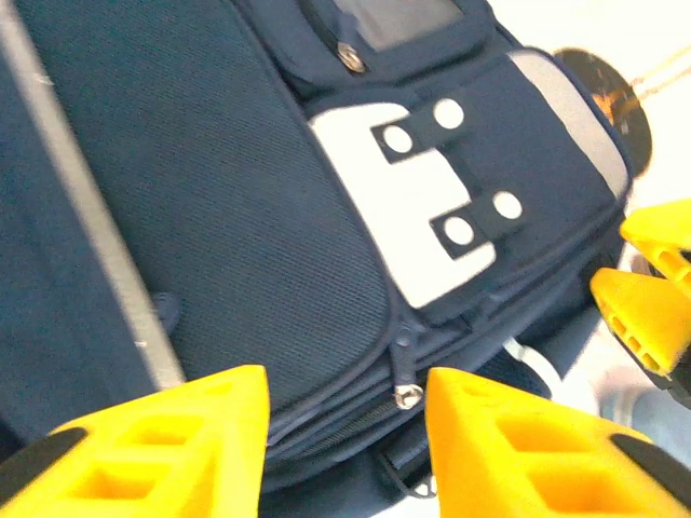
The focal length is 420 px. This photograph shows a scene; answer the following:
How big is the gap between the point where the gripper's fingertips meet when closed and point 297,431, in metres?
0.100

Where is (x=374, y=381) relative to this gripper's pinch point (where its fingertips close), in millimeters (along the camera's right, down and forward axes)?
(13, 27, 97)

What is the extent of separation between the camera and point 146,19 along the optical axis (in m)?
0.211

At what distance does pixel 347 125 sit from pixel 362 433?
154 millimetres

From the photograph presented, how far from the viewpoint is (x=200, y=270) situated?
0.179 meters

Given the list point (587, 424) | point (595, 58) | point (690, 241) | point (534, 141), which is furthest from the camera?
point (595, 58)

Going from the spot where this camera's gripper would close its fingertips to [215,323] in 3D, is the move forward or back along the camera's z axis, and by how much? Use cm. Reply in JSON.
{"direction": "forward", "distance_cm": 8.0}

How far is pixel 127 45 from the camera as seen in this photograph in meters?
0.203

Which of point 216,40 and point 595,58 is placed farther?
point 595,58

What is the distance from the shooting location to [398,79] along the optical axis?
0.253 m

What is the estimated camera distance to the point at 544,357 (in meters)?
0.240

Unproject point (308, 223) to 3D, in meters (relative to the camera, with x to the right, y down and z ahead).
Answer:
(-0.016, -0.015, 0.193)

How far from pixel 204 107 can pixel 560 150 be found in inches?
8.03

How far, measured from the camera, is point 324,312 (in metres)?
0.184

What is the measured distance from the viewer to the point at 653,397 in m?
0.327

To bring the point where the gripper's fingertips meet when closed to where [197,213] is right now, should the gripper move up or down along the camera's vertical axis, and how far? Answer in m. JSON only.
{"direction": "up", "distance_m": 0.049}

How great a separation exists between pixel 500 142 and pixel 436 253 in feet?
0.285

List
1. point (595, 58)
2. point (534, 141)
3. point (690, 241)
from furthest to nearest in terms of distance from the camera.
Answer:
point (595, 58) → point (534, 141) → point (690, 241)

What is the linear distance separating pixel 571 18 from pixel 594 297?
0.382m

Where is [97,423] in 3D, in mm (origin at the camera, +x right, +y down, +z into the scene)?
(-39, 26, 66)

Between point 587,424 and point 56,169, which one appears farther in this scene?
point 56,169

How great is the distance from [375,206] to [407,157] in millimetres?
37

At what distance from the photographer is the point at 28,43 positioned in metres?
0.191

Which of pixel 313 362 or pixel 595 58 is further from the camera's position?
pixel 595 58

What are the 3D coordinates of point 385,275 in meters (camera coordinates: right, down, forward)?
(0.019, 0.008, 0.193)

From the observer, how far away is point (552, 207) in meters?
0.237

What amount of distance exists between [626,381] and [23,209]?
0.443 m
